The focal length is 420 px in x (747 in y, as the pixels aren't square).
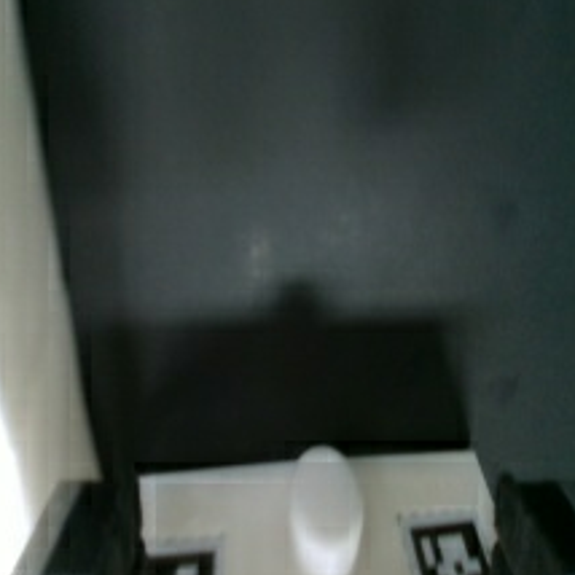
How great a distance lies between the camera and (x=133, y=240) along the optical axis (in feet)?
0.360

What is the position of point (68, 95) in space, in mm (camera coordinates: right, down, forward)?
(-49, -24, 96)

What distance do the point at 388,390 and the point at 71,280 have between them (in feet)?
0.310

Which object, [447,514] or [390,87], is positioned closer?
[390,87]

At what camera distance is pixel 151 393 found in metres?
0.126

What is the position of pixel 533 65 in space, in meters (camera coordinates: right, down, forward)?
(0.062, -0.032, 0.107)

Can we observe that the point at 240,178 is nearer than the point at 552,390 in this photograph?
Yes

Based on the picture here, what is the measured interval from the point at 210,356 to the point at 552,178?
0.329 ft

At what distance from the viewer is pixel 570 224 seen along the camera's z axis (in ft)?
0.407

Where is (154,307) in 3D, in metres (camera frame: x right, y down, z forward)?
(-0.036, 0.003, 0.117)

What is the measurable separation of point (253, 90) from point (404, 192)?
4.3 centimetres

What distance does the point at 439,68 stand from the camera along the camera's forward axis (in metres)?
0.105

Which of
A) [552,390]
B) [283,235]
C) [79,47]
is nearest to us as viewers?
[79,47]

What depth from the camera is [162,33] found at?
9.5 centimetres

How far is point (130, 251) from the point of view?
4.35 inches

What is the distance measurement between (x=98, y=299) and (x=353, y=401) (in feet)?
0.255

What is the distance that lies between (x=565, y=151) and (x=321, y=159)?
0.068m

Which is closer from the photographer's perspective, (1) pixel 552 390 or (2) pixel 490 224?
(2) pixel 490 224

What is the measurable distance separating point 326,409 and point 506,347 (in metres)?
0.059

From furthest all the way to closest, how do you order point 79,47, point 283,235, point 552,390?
point 552,390
point 283,235
point 79,47

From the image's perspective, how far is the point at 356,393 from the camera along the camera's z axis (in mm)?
136

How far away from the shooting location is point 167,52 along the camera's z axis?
0.315 feet

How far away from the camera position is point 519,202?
0.120 meters
